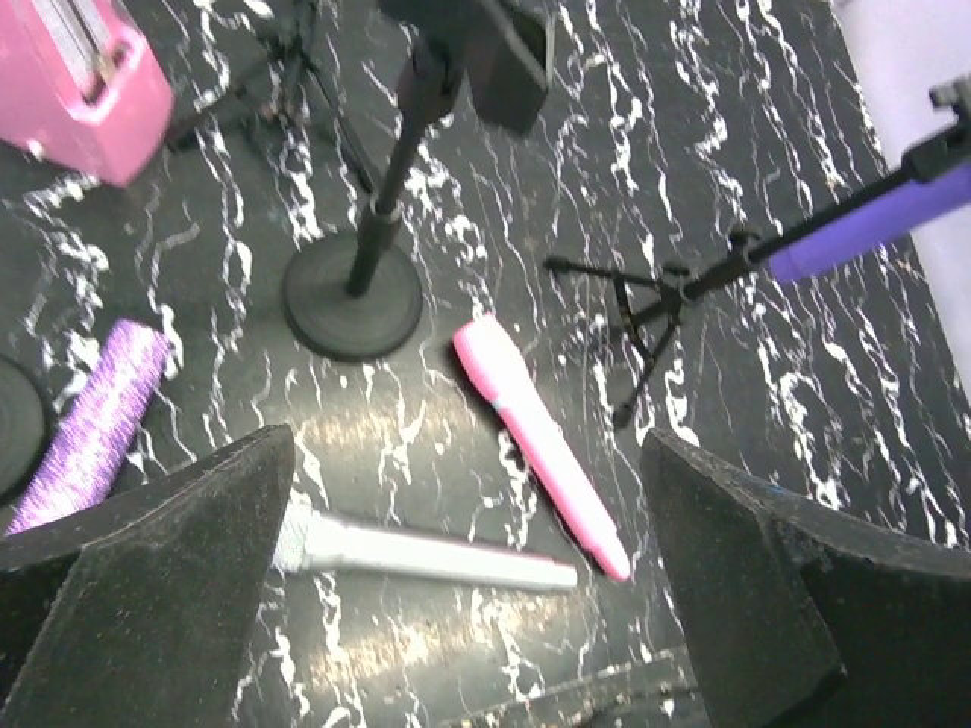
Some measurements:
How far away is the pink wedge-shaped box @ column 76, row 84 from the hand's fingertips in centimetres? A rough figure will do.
39cm
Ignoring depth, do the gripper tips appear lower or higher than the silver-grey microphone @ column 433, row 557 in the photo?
Higher
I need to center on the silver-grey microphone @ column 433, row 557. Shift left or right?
Left
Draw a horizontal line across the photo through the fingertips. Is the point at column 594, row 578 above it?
No
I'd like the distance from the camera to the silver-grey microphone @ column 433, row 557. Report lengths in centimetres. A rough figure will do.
41cm
